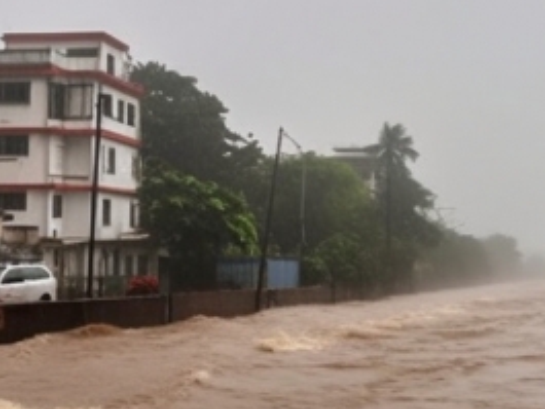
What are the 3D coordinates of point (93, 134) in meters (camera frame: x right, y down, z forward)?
(-7.23, -2.83, 47.85)

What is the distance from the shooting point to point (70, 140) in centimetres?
4887

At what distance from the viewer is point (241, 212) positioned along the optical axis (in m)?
51.9

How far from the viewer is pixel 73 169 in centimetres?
4884

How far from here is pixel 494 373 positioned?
21.8m

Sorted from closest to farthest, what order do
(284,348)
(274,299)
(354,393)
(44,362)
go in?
1. (354,393)
2. (44,362)
3. (284,348)
4. (274,299)

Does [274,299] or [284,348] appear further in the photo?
[274,299]

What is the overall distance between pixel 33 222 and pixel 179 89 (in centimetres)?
1590

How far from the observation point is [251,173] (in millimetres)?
65817

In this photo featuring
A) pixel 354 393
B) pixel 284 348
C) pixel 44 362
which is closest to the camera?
pixel 354 393

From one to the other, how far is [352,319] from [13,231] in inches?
542

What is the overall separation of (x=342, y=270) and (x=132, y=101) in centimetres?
1562

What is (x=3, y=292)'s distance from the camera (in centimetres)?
3324

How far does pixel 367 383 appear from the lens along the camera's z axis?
19.7 metres

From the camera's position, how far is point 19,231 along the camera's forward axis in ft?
150

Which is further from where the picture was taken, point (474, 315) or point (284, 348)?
point (474, 315)

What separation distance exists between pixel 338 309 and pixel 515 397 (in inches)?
1288

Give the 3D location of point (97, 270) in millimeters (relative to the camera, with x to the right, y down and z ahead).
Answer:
(-7243, 2742, 48902)

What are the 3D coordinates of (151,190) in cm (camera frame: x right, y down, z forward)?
(-517, -61, 5033)

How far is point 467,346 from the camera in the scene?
95.3 feet

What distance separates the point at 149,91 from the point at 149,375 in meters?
41.1

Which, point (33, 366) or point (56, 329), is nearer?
point (33, 366)

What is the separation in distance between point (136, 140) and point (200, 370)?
110 feet
